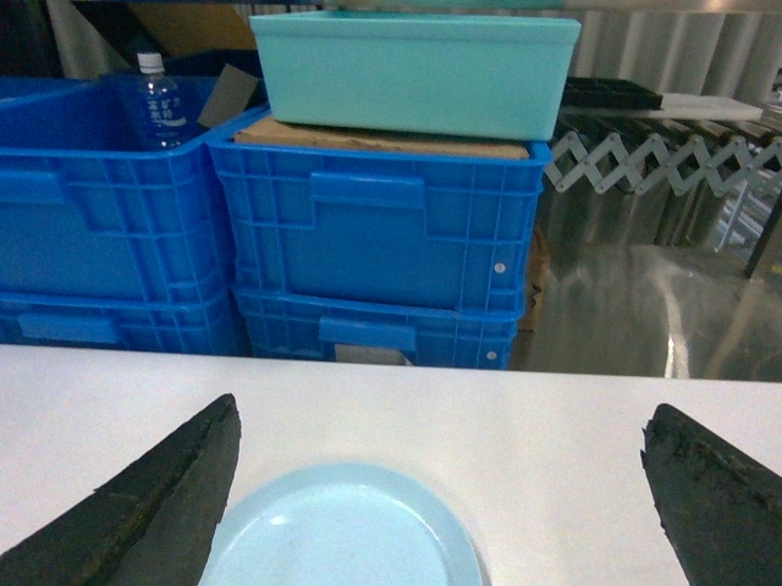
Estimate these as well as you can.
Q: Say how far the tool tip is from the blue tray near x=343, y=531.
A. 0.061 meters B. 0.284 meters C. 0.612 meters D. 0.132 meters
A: B.
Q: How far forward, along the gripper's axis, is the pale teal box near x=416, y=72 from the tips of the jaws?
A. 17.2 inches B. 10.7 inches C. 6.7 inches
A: A.
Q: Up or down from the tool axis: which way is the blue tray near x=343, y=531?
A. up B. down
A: B.
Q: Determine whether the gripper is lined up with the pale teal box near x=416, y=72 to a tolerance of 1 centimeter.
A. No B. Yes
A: A.
